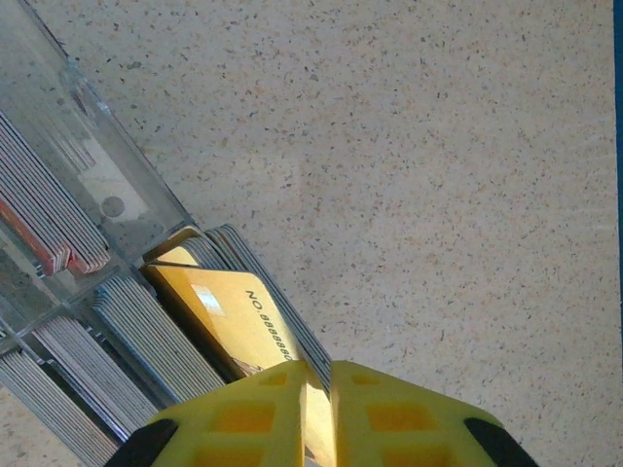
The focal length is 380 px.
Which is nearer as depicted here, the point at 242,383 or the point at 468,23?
the point at 242,383

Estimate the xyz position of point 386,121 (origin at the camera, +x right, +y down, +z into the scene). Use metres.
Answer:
(0.049, -0.078, 0.254)

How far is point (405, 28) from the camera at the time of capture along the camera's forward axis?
0.259 meters

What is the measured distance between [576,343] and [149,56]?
0.385 m

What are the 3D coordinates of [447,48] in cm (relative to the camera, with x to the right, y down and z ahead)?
(9.7, -13.7, 27.2)

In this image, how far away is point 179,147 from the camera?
0.675ft

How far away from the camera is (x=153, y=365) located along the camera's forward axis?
116mm

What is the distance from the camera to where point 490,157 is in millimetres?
287

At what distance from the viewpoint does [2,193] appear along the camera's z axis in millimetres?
99

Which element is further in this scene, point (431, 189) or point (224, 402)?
point (431, 189)

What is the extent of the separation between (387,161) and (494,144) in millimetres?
97

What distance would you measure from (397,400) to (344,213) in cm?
17.8

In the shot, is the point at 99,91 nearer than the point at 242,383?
No

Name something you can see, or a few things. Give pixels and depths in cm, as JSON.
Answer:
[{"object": "yellow card", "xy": [229, 311], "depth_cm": 10.0}]

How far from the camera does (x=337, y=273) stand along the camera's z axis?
0.240 m

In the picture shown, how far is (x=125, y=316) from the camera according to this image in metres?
0.113

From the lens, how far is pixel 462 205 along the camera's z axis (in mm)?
277

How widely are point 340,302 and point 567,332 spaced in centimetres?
21.6
